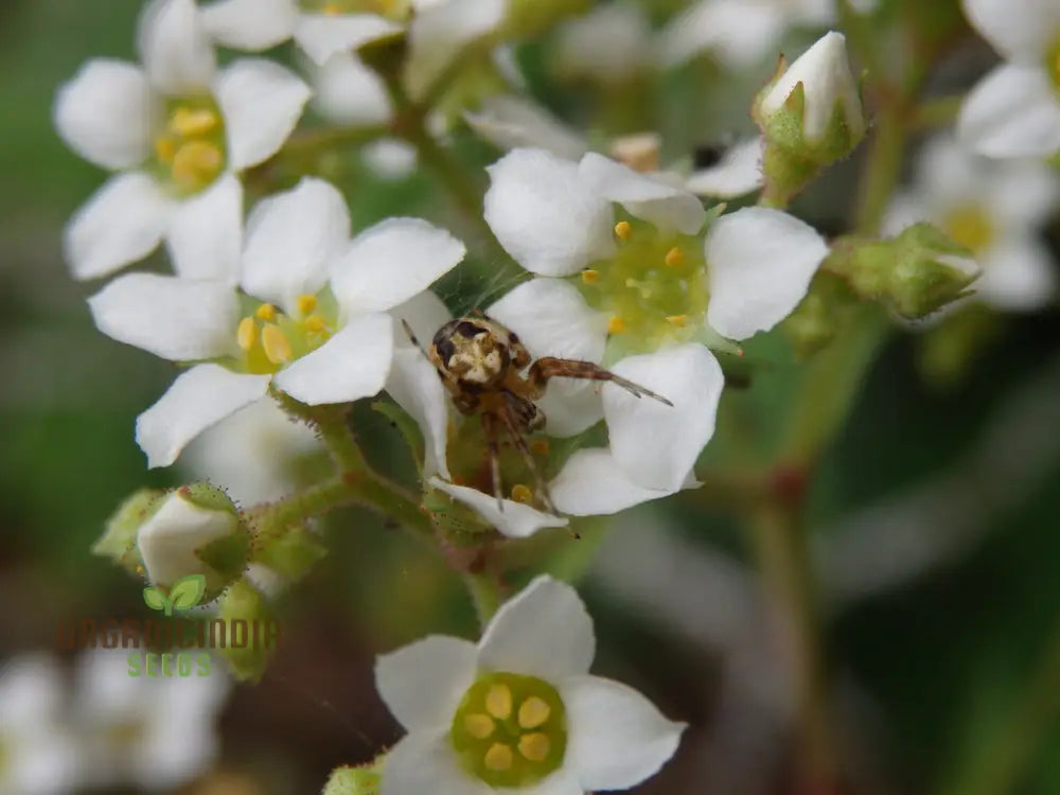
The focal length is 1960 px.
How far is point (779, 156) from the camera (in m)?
0.069
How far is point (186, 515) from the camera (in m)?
0.065
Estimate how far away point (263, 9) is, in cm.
7.7
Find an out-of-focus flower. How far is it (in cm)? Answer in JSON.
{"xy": [283, 315], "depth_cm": 7.2}
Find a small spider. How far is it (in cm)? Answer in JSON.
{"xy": [506, 385], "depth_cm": 6.5}
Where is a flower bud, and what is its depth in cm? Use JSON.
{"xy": [809, 116], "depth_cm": 6.8}
